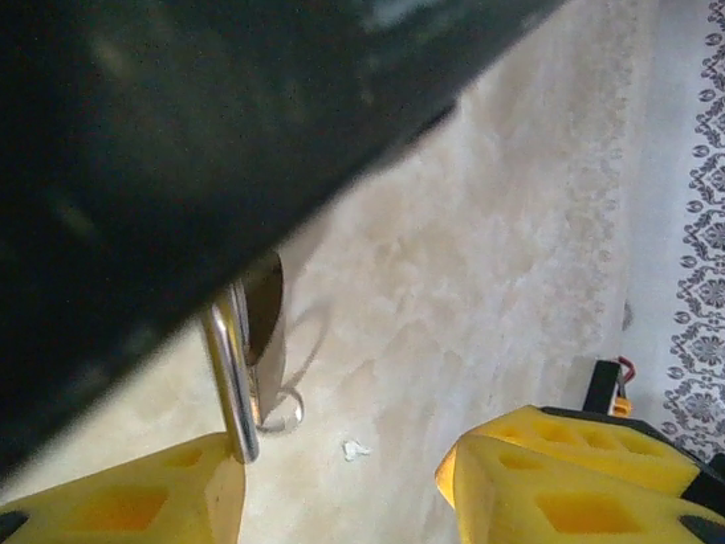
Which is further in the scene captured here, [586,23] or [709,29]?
[709,29]

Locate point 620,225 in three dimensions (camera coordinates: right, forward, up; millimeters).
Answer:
(235, 478, 42)

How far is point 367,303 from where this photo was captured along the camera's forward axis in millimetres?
175

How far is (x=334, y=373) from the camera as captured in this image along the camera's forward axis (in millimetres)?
165

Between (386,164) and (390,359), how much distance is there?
2.72 inches

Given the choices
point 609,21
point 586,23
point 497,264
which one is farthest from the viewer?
point 609,21

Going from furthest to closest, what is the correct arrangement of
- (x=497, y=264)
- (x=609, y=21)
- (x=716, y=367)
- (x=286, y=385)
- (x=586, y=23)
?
(x=716, y=367)
(x=609, y=21)
(x=586, y=23)
(x=497, y=264)
(x=286, y=385)

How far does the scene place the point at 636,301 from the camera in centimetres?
58.8

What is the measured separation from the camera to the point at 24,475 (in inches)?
3.70

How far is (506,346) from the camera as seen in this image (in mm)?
280

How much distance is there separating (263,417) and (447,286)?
0.346 feet

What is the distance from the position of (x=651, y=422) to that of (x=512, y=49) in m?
0.486

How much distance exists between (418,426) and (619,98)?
1.174ft

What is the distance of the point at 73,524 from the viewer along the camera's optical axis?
62 millimetres

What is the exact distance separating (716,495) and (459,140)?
14.7cm

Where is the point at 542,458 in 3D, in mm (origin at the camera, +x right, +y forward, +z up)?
(27, 80, -29)

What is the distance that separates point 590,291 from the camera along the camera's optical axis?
16.18 inches

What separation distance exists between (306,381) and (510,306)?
0.158 meters

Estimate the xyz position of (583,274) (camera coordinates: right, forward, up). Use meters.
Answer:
(0.164, 0.392, -0.002)

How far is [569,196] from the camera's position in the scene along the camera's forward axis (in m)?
0.346

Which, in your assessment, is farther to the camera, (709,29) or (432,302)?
(709,29)

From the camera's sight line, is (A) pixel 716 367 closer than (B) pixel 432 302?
No

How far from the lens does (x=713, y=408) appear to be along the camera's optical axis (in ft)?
1.780
